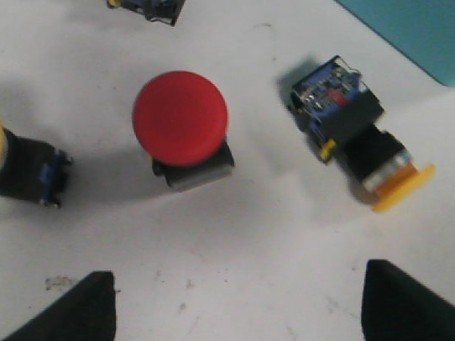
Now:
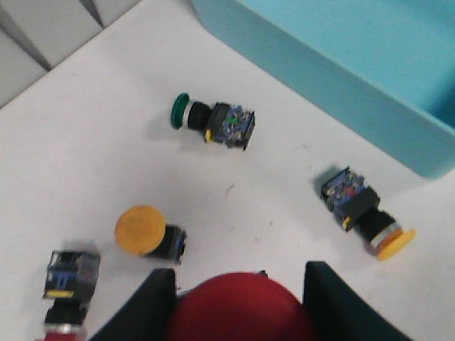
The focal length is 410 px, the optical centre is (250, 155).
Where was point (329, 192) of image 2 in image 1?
[304, 98]
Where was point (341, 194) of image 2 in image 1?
[322, 101]
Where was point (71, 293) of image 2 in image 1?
out of view
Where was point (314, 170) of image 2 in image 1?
[280, 65]
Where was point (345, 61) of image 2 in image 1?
out of view
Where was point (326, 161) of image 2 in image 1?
[300, 52]
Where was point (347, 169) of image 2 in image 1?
[335, 60]
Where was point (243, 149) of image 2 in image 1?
[170, 23]
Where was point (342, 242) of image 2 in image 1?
[317, 179]
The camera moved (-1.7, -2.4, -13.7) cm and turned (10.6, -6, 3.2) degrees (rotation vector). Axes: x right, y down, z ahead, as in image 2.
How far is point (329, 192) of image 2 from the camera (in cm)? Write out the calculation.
Match in image 1: (304, 98)
Lens distortion: small
With the camera's turn undone = (304, 98) rotated by (-10.6, 6, -3.2) degrees = (347, 170)
Shift in y = 170 - 192 = -22 px
Pixels from centre = 170 - 155 = 15 px
Depth = (focal length * move down - pixels from centre * move ahead) / shift = (410 * (-2.4) - 15 * (-13.7)) / (-22) = (-984 - (-205.5)) / (-22) = -778.5 / (-22) = 35.4 cm
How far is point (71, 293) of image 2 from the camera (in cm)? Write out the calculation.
Match in image 1: out of view, so can't triangulate
Depth by eye: about 32.8 cm
